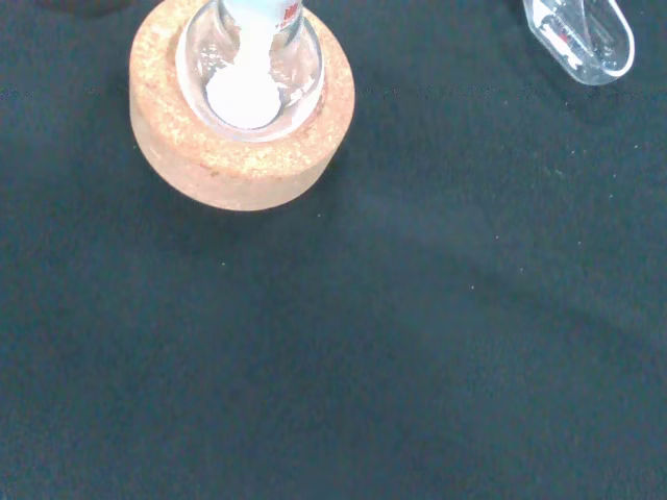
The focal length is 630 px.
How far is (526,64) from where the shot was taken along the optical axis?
305mm

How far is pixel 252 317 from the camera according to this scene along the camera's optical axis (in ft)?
0.740

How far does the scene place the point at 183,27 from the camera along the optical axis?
0.218 metres

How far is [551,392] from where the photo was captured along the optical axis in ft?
0.831

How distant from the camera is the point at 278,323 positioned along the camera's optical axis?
0.747 feet

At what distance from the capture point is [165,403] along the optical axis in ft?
0.681

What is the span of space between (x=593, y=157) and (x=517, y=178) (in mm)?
45

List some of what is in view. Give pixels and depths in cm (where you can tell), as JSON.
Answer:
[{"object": "cork ring", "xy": [241, 146]}, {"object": "round-bottom flask", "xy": [250, 65], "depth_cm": 20.6}]

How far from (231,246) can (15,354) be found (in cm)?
7.7

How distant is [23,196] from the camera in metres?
0.214

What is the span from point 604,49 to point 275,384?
22.4 centimetres

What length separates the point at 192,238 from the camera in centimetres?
22.8

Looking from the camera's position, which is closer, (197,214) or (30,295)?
(30,295)

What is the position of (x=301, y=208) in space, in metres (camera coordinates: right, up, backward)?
(-0.013, 0.016, -0.245)

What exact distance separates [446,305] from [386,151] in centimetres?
6.9

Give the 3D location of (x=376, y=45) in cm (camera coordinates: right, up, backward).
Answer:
(1.8, 9.1, -28.1)

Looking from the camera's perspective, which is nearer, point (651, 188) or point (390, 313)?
point (390, 313)

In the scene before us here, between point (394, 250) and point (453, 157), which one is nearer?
point (394, 250)
